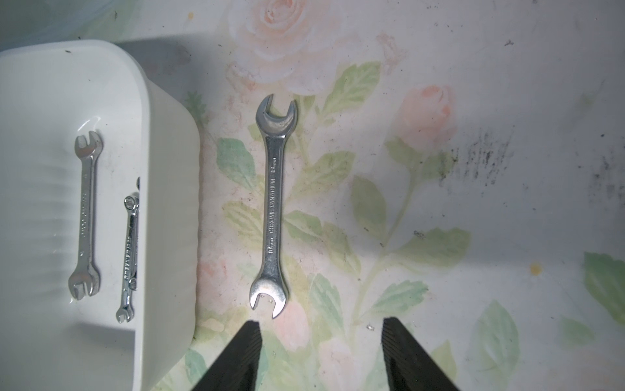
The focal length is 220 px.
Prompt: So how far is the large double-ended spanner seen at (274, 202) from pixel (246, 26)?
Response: 6.0 in

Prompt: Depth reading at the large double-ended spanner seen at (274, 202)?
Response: 7.4 in

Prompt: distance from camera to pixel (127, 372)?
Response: 7.6 in

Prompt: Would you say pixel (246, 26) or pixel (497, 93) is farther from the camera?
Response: Pixel (246, 26)

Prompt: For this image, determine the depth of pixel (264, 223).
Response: 7.4 in

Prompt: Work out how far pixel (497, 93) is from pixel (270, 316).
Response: 9.6 in

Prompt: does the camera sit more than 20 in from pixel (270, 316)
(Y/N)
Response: N

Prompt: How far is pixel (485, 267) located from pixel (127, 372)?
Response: 12.2 in

